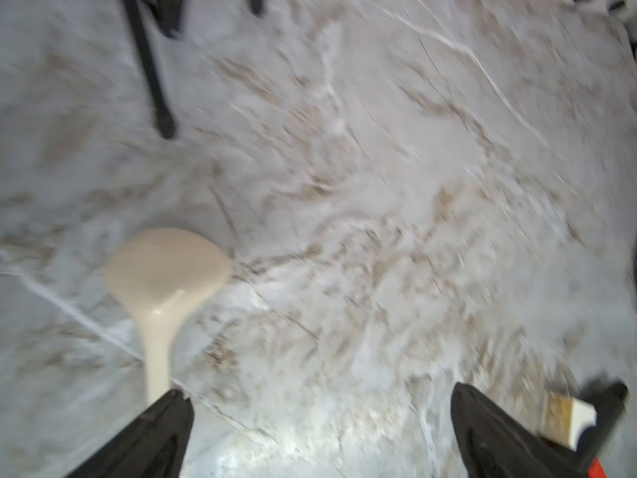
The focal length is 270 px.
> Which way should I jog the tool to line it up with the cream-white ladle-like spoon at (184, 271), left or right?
left
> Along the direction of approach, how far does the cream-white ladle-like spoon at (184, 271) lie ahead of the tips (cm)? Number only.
11.1
